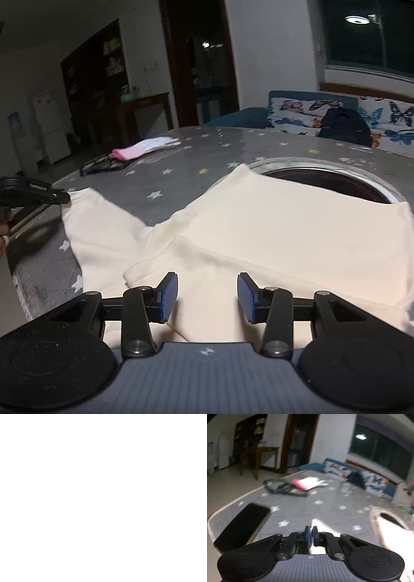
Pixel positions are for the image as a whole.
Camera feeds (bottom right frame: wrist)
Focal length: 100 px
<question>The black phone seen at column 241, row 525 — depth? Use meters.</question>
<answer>approx. 0.169 m</answer>
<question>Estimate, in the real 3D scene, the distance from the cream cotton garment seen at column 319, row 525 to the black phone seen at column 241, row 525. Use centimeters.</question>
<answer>approx. 18.2 cm</answer>
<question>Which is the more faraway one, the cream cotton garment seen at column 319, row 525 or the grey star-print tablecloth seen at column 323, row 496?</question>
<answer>the grey star-print tablecloth</answer>
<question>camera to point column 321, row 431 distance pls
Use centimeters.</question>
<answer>approx. 166.8 cm</answer>
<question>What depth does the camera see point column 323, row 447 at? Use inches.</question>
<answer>approx. 72.3 in</answer>
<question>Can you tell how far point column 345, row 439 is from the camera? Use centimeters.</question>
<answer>approx. 159.2 cm</answer>
